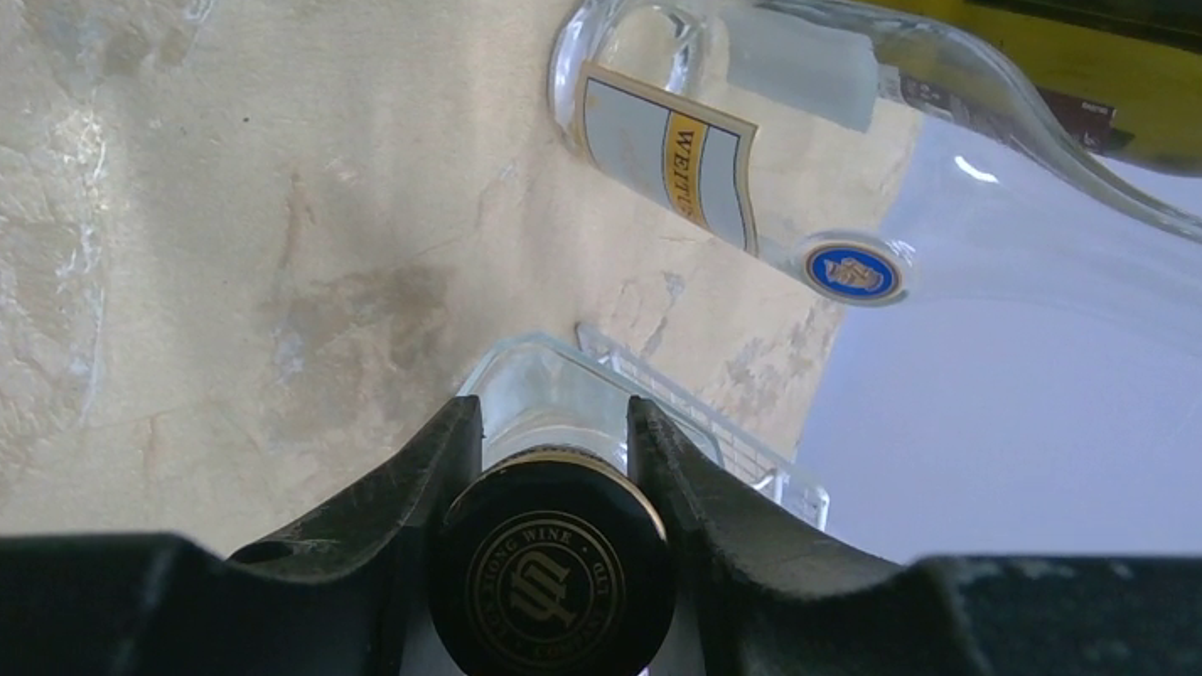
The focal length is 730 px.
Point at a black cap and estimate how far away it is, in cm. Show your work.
Pixel: (550, 563)
Edges: (463, 492), (640, 670)
Span in the image = √((640 − 463)² + (670 − 492)²) = 251 px
Actual span ≈ 3.2 cm
Depth = focal length × actual span / span in the image = 730 × 3.2 / 251 = 9.3 cm
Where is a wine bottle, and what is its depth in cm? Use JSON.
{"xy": [1116, 7], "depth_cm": 24.3}
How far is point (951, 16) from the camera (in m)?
0.280
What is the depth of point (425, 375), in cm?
32.5
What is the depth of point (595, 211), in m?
0.346
